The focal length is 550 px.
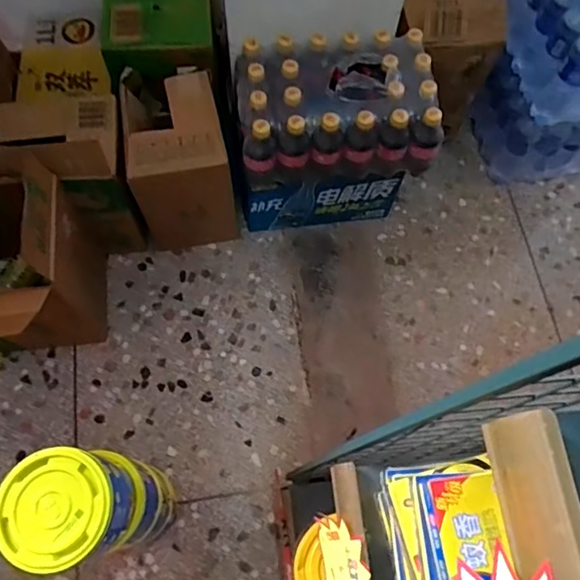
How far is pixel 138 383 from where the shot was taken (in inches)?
45.48

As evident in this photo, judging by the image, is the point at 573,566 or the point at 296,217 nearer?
the point at 573,566

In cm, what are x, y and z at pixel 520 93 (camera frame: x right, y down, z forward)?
(51.0, -43.5, 121.5)

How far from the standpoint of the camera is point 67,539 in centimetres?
62.0

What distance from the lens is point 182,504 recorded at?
104.9 cm

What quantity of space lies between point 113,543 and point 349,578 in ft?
1.020

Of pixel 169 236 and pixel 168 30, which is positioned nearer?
pixel 168 30

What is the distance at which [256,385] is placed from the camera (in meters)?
1.165

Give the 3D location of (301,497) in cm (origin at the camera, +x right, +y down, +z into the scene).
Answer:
(2.0, 35.7, 94.2)

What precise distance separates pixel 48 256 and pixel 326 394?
605mm

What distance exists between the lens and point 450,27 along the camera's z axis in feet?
3.626

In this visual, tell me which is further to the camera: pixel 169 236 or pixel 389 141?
pixel 169 236

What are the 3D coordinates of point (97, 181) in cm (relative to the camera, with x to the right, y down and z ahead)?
(-36.8, -20.7, 104.9)

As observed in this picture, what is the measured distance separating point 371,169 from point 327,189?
0.132 meters

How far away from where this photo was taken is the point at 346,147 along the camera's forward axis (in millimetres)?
1020

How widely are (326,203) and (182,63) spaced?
0.419m

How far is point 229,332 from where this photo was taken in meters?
1.215

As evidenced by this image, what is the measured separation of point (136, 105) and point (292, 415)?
717 millimetres

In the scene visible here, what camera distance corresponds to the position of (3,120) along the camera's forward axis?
1069mm

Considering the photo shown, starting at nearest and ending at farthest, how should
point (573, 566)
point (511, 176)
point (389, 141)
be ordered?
1. point (573, 566)
2. point (389, 141)
3. point (511, 176)

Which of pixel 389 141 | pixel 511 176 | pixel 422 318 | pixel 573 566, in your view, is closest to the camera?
pixel 573 566

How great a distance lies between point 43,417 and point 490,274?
3.381ft

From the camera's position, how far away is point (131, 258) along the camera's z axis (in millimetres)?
1279
